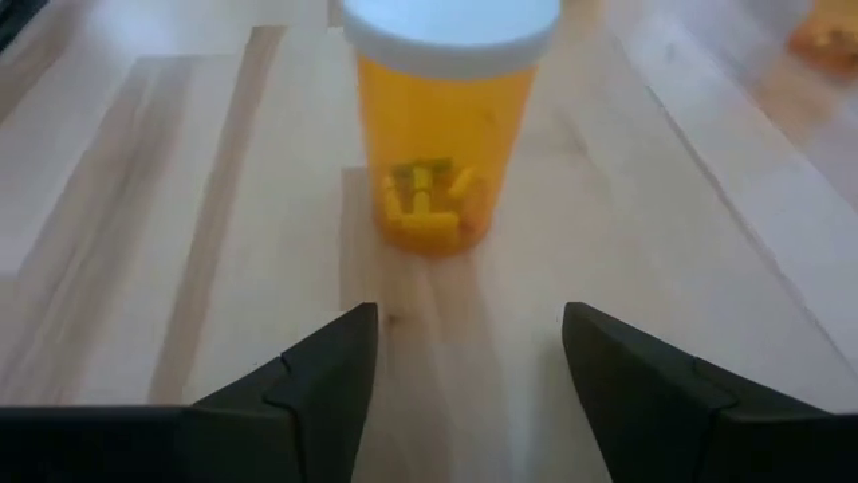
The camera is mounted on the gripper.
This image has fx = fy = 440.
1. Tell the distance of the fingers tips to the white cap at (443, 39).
6.4cm
